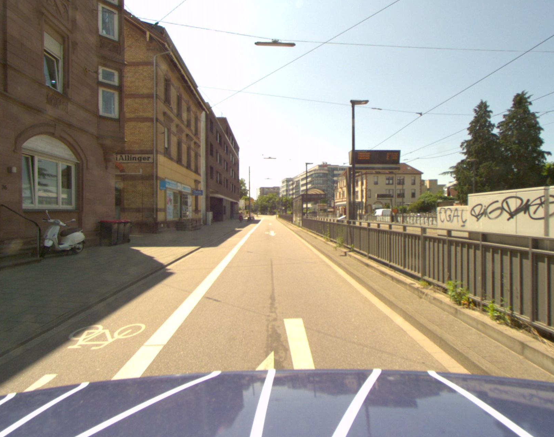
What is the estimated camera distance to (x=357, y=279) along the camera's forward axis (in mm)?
6852

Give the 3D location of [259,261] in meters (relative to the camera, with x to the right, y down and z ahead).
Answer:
(-0.58, 1.41, 10.12)

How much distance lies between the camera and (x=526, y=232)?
3.13 metres

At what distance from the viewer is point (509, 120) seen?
40595 millimetres

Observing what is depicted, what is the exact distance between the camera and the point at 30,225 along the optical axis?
941 centimetres

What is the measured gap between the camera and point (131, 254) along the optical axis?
11.5 meters

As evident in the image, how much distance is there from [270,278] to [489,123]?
45483mm

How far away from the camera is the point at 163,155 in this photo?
68.5 feet

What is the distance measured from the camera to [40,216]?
385 inches

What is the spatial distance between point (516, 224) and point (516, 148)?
1809 inches

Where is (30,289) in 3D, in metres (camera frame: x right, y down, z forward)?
(-5.01, 1.44, 6.25)

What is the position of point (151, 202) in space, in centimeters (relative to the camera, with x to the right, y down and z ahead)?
(-823, -104, 2011)

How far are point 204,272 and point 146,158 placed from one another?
46.2 ft

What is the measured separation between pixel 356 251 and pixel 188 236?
13203mm

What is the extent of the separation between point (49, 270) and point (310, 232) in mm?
13480

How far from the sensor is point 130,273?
26.7ft

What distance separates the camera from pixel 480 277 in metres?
3.71

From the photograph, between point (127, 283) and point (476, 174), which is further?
point (476, 174)

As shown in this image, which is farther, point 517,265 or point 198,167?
point 198,167

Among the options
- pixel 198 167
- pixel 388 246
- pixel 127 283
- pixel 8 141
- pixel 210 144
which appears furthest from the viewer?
pixel 210 144

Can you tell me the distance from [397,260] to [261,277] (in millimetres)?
3218

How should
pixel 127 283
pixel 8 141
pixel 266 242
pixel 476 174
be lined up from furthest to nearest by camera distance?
pixel 476 174, pixel 266 242, pixel 8 141, pixel 127 283

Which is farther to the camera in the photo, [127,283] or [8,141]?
[8,141]
